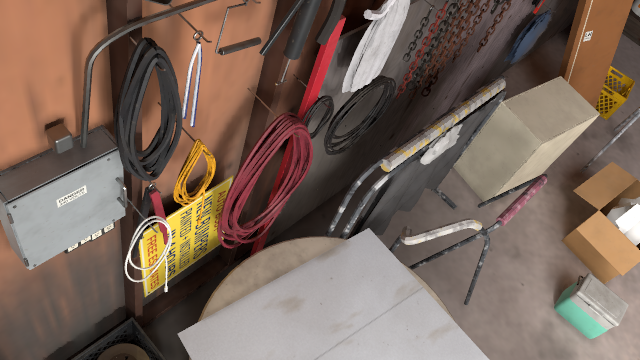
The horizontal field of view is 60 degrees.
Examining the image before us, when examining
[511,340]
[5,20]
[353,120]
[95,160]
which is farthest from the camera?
[511,340]

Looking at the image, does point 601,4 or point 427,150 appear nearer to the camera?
point 427,150

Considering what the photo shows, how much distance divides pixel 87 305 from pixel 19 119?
1307 mm

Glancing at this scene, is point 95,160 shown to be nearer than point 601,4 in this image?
Yes

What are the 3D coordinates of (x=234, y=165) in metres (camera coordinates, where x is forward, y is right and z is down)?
(2.518, -0.385, -0.065)

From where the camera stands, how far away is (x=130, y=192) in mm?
1868

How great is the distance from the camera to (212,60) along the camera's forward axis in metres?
1.807

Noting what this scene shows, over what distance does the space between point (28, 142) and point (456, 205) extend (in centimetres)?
301.4

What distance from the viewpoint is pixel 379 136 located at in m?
3.517

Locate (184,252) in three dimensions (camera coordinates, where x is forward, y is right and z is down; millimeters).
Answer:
(2557, -619, 331)

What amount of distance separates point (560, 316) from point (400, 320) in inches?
65.51

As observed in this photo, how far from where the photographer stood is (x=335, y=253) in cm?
263.9

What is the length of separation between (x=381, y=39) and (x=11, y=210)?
1.318 m

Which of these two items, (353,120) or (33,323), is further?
(353,120)

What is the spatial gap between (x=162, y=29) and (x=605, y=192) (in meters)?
3.340

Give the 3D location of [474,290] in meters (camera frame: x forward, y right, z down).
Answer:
(3.591, 0.992, 0.709)

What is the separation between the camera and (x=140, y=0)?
127.0cm

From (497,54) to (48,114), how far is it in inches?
141.24

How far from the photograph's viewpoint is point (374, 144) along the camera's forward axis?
3569mm

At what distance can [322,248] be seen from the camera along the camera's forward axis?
2644 mm

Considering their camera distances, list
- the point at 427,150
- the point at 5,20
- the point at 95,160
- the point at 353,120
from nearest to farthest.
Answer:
the point at 5,20 < the point at 95,160 < the point at 427,150 < the point at 353,120

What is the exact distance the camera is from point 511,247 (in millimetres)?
3871

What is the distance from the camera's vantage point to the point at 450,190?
4030mm
